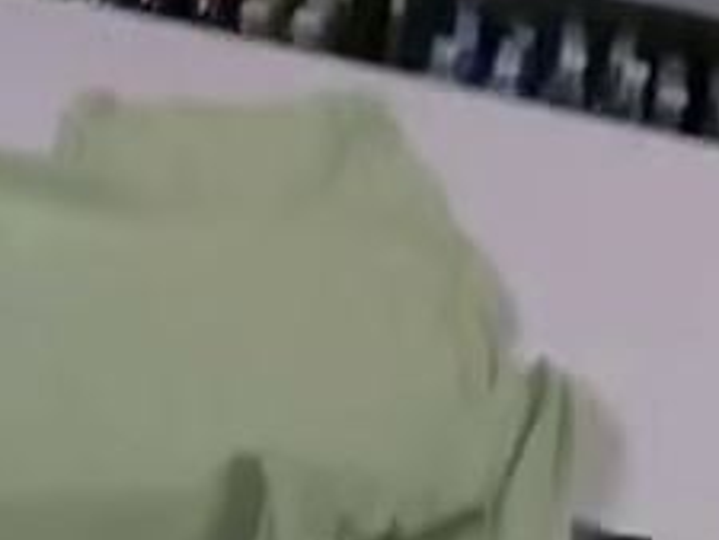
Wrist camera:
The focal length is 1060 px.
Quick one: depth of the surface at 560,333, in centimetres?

45.3 centimetres

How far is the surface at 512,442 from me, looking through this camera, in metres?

0.372 metres

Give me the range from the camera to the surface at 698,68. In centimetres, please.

147.7 centimetres

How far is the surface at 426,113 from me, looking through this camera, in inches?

24.5 inches

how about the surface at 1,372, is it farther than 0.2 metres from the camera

Yes

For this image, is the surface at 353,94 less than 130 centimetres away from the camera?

Yes

